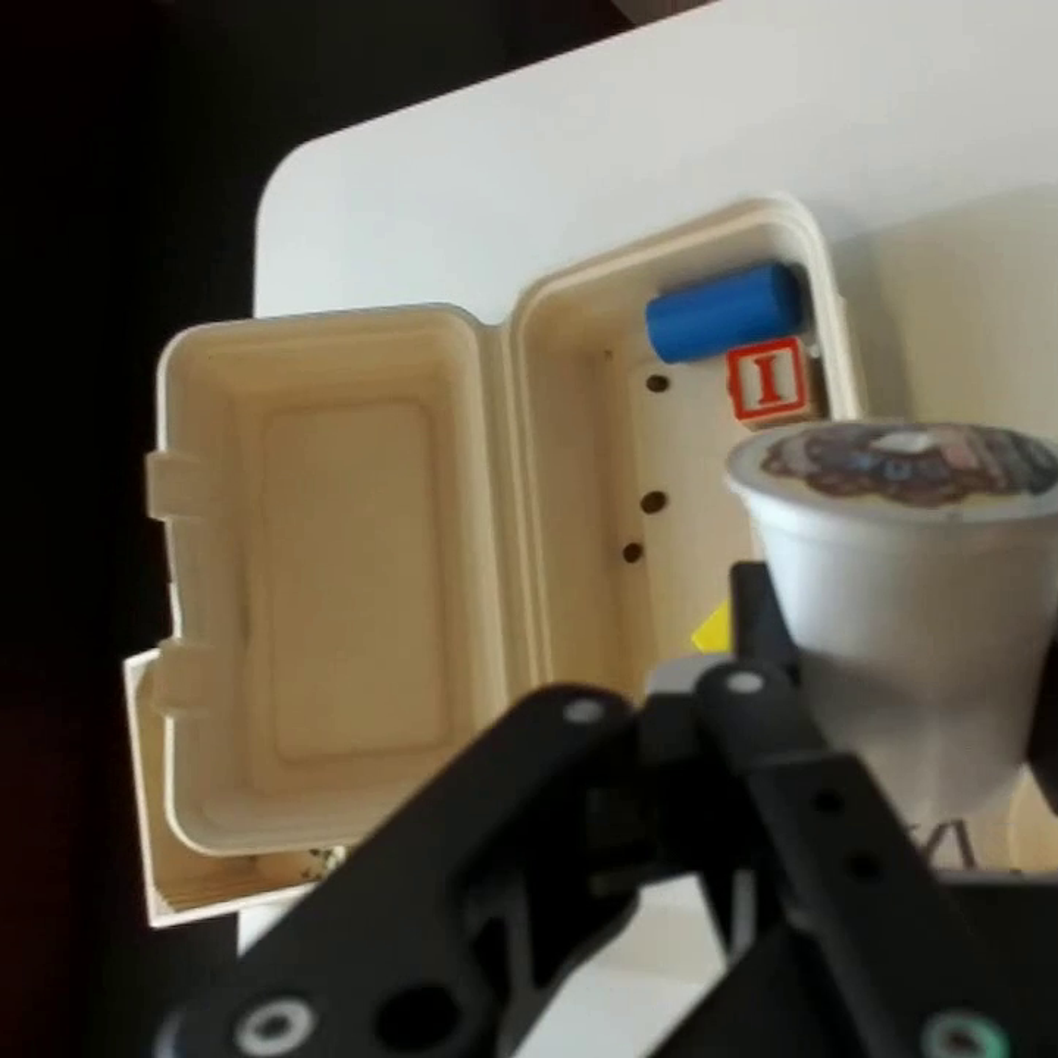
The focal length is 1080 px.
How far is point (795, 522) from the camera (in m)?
0.136
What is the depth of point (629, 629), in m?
0.485
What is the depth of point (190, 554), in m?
0.466
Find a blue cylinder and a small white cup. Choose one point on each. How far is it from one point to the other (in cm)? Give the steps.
Blue cylinder: at (742, 310), depth ≈ 44.4 cm
Small white cup: at (911, 516), depth ≈ 12.9 cm
Difference in the image plane ≈ 9.0 cm
Depth difference = 44.4 - 12.9 = 31.5 cm
Total distance = √(difference in the image plane² + depth difference²) = √(9.0² + 31.5²) = 32.8 cm
